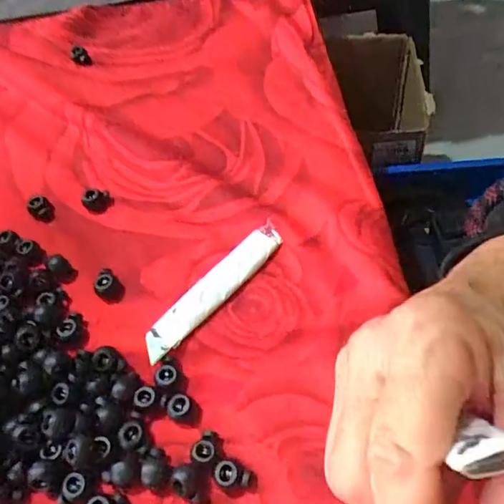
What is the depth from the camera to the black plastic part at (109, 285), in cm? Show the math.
Opposite edges: (98, 274), (121, 300)
True span across the line of sight: about 2.2 cm
Span in the image = sqrt((121 - 98)^2 + (300 - 274)^2) = 35 px
Focal length: about 520 px
Depth = focal length * true span / span in the image = 520 * 2.2 / 35 = 32.7 cm
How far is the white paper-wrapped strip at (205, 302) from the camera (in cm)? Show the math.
Opposite edges: (147, 351), (276, 231)
True span across the line of sight: about 10.9 cm
Span in the image = sqrt((276 - 147)^2 + (351 - 231)^2) = 176 px
Depth = focal length * true span / span in the image = 520 * 10.9 / 176 = 32.2 cm
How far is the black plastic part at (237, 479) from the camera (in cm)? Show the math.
Opposite edges: (212, 476), (256, 477)
True span across the line of sight: about 2.2 cm
Span in the image = sqrt((256 - 212)^2 + (477 - 476)^2) = 44 px
Depth = focal length * true span / span in the image = 520 * 2.2 / 44 = 26.0 cm
